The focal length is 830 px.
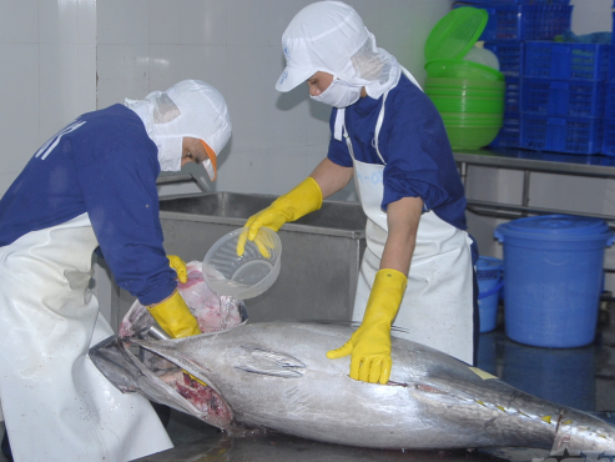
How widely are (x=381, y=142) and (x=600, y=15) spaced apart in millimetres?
4394

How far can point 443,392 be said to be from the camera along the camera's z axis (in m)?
2.11

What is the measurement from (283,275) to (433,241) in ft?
2.59

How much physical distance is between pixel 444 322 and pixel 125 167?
121 cm

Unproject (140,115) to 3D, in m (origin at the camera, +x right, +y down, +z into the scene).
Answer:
(-0.48, -0.33, 2.40)

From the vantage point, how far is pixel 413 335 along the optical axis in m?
2.81

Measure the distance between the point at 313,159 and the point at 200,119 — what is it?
8.86 ft

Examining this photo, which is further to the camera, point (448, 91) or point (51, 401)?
point (448, 91)

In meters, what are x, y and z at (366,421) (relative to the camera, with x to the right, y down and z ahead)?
(0.15, 0.48, 2.11)

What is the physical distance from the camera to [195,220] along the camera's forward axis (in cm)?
353

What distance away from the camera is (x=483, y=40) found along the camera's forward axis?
6.14 metres

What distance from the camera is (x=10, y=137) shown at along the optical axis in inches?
145

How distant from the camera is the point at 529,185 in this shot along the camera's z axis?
6.25 metres

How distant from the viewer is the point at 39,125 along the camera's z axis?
3.77 meters

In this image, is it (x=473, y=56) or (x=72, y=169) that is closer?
(x=72, y=169)

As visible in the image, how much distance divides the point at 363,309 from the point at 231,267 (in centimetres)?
48

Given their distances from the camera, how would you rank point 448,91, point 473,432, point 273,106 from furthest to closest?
point 448,91 → point 273,106 → point 473,432

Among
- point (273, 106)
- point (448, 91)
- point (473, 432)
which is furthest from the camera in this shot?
point (448, 91)

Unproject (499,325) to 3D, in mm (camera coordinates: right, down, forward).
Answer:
(1278, 627, 5581)

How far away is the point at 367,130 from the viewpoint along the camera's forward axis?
8.69 feet

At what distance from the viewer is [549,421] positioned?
2049mm

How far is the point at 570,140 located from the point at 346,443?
408cm
